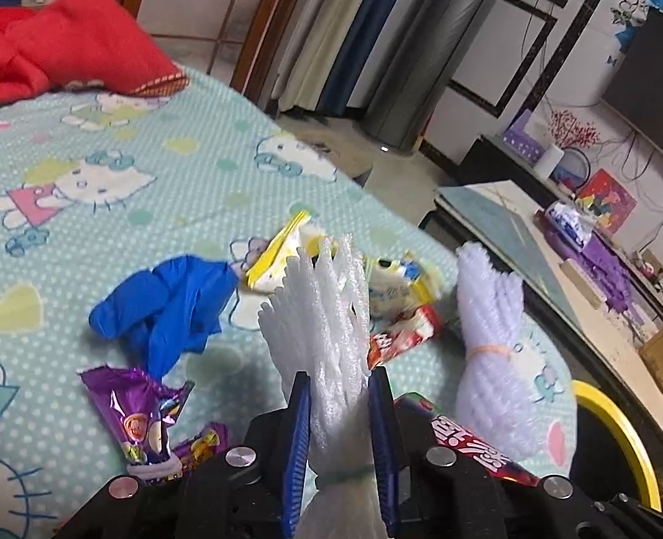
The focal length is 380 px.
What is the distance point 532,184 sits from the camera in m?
1.724

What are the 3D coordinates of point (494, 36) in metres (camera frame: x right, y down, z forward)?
(1.025, -1.500, 1.953)

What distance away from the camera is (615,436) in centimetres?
37.8

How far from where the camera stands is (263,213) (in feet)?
0.937

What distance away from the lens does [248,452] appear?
2.95 inches

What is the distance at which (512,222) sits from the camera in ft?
3.244

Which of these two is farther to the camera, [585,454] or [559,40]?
[559,40]

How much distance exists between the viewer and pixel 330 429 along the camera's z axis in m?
0.111

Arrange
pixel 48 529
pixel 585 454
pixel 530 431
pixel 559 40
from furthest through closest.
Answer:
pixel 559 40 → pixel 585 454 → pixel 530 431 → pixel 48 529

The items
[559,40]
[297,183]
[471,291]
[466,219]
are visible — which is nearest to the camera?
[471,291]

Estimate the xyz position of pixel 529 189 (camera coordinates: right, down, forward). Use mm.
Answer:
(1005, -422, 1740)

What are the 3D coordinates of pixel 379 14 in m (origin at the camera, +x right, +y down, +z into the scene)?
(0.251, -1.382, 1.728)

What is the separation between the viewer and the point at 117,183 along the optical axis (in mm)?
243

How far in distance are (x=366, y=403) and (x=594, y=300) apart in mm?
991

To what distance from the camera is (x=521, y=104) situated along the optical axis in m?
2.017

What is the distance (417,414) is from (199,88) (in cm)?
44.8

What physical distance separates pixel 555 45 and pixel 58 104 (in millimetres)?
2484

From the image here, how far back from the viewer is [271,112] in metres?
2.014

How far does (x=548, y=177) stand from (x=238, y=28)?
188.3 centimetres

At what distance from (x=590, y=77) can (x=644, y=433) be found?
200.7 centimetres

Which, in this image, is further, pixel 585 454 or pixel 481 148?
pixel 481 148

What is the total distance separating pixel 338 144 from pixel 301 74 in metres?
0.714

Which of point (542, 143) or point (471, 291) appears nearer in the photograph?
point (471, 291)
